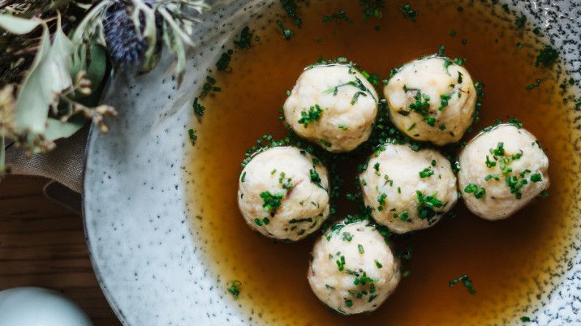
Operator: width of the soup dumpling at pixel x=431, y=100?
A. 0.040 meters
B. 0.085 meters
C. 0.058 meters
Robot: A
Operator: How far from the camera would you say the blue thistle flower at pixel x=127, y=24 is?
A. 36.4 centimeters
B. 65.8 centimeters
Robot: A
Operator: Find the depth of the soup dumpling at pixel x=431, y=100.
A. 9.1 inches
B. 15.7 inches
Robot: B
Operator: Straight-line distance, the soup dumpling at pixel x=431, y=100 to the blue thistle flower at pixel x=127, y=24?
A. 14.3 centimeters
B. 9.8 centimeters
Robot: A
